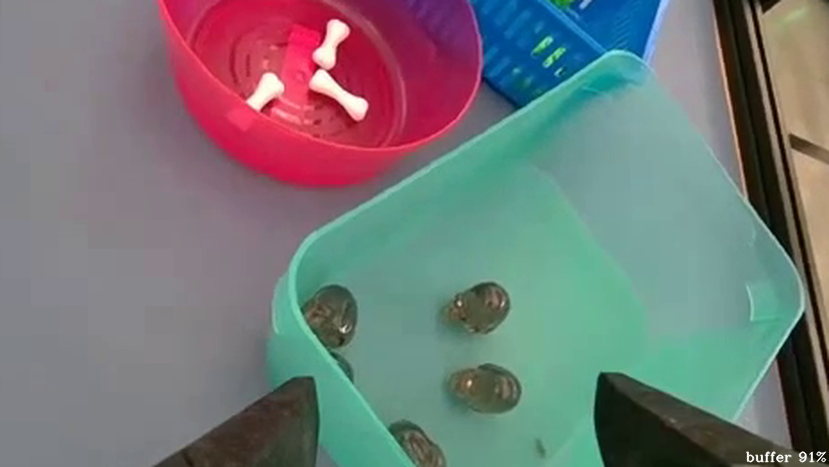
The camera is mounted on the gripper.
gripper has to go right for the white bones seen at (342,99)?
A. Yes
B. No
B
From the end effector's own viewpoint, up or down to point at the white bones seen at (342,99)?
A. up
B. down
A
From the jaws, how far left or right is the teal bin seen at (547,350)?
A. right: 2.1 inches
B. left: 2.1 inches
A
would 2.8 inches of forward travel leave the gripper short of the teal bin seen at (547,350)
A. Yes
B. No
A
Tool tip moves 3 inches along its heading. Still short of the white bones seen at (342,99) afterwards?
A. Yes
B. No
A
